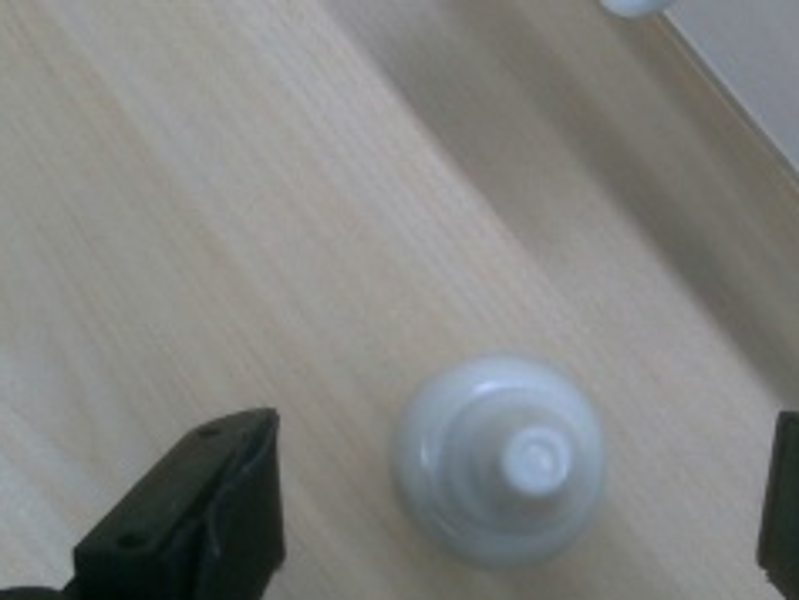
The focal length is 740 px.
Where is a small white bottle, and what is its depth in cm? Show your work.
Pixel: (497, 460)
Opposite edges: (498, 358), (498, 564)
Size in pixels = 564 - 358 = 206 px
True size ≈ 4.2 cm
Distance = focal length * true size / size in pixels = 740 * 4.2 / 206 = 15.1 cm
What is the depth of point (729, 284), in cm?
15.4
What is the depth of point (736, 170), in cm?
15.6
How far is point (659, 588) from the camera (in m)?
0.149
